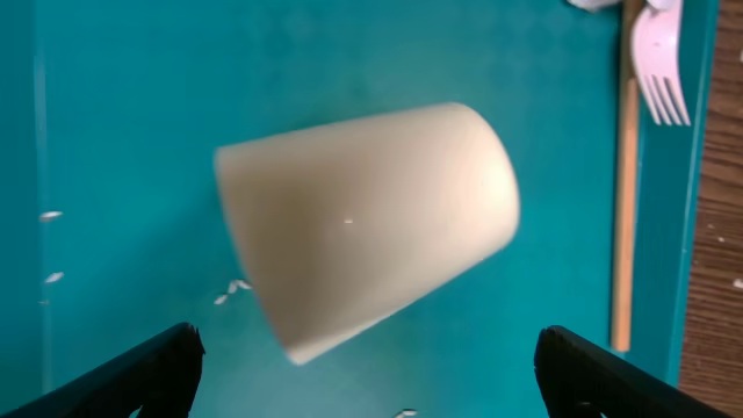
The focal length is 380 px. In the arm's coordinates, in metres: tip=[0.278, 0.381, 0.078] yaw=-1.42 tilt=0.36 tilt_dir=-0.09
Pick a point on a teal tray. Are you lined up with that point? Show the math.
Teal tray: at (148, 81)
Going straight down, the gripper lands at: (353, 270)
Offset right in the picture ~ -0.089 m
Offset up in the picture ~ 0.082 m
Picture right, in the arm's axes = (cos(yaw), sin(yaw)) = (cos(-1.42), sin(-1.42)) = (0.150, -0.989)
Picture up, in the arm's axes = (-sin(yaw), cos(yaw)) = (0.989, 0.150)
Move = offset right * picture right + offset up * picture up = -0.089 * (0.150, -0.989) + 0.082 * (0.989, 0.150) = (0.068, 0.100) m
Goal = tip + move = (0.278, 0.381) + (0.068, 0.100) = (0.346, 0.481) m
Length of the move = sqrt(0.068**2 + 0.100**2) = 0.121 m
Lined up (within 0.02 m)? 0.121 >= 0.02, so no
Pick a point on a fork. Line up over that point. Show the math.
Fork: at (656, 30)
Going straight down, the gripper lands at: (353, 270)
Offset right in the picture ~ 0.130 m
Offset up in the picture ~ 0.107 m
Picture right, in the arm's axes = (cos(yaw), sin(yaw)) = (cos(-1.42), sin(-1.42)) = (0.150, -0.989)
Picture up, in the arm's axes = (-sin(yaw), cos(yaw)) = (0.989, 0.150)
Move = offset right * picture right + offset up * picture up = 0.130 * (0.150, -0.989) + 0.107 * (0.989, 0.150) = (0.125, -0.113) m
Goal = tip + move = (0.278, 0.381) + (0.125, -0.113) = (0.403, 0.268) m
Length of the move = sqrt(0.125**2 + (-0.113)**2) = 0.169 m
Lined up already (within 0.02 m)? 0.169 >= 0.02, so no
